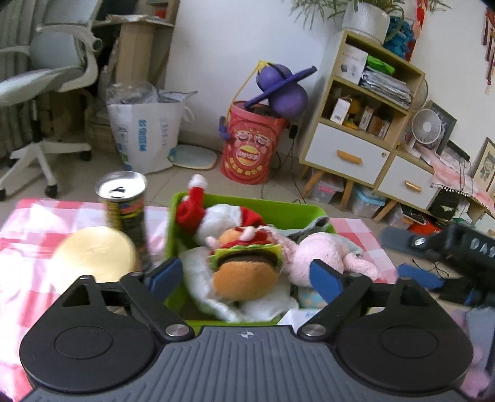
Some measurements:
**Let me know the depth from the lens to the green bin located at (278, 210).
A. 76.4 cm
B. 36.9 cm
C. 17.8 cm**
B

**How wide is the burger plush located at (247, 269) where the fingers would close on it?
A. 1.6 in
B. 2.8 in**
B

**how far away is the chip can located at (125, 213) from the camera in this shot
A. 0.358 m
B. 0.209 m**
B

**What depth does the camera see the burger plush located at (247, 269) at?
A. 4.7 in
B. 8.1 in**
B

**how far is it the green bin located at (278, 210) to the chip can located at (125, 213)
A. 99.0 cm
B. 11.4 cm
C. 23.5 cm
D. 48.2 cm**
C

